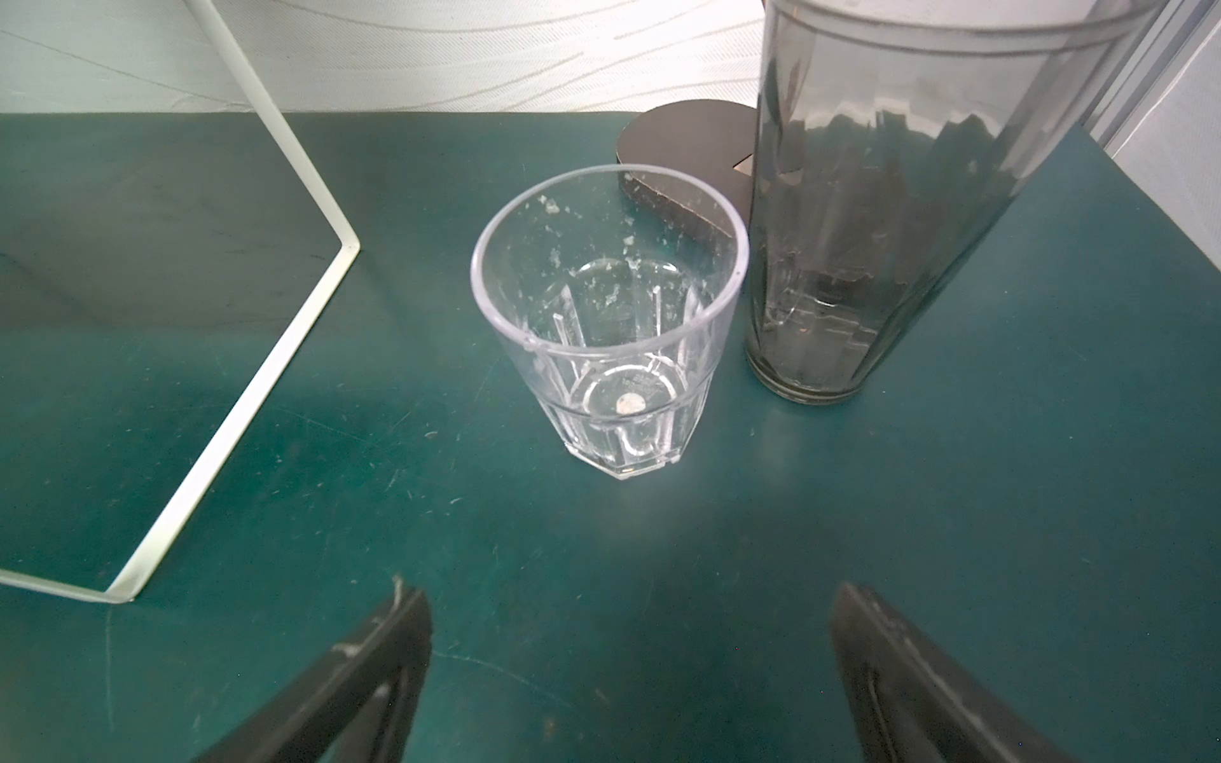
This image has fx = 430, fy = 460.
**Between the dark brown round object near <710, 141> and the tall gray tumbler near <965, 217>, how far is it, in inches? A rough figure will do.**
8 inches

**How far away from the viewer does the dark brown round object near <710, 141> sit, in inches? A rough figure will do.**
12 inches

